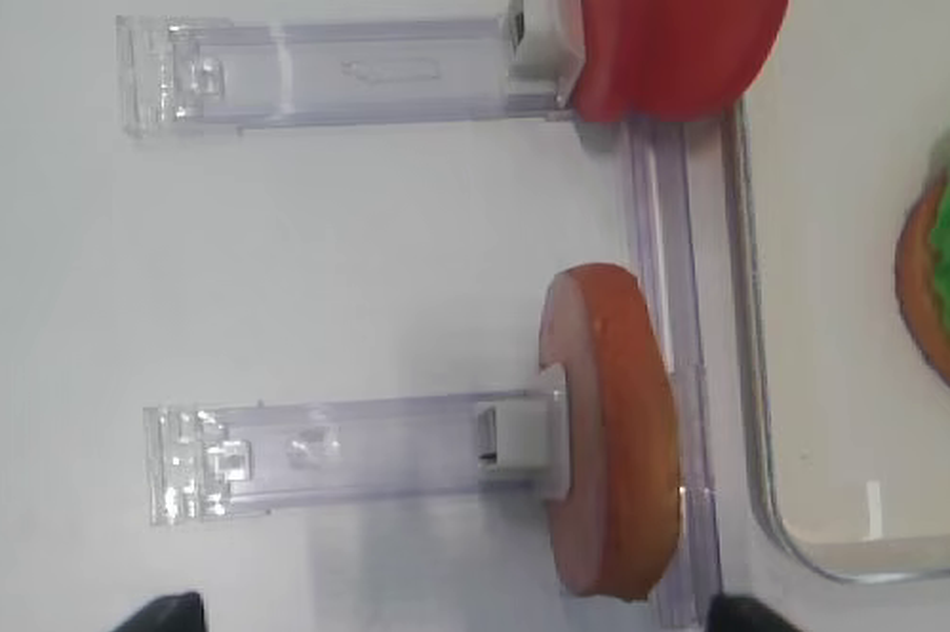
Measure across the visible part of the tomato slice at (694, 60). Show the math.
True span ≈ 4.9 cm
Endpoints: (587, 60), (764, 60)
Span in pixels = 764 − 587 = 177 px
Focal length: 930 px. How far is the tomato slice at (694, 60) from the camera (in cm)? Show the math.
Depth = focal length × true span ÷ span in pixels = 930 × 4.9 ÷ 177 = 25.7 cm
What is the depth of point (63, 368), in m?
0.305
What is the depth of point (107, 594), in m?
0.303
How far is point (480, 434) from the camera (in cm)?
28.9
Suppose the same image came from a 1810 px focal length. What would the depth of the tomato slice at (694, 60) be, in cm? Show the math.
Depth = focal length × true span ÷ span in pixels = 1810 × 4.9 ÷ 177 = 50.1 cm
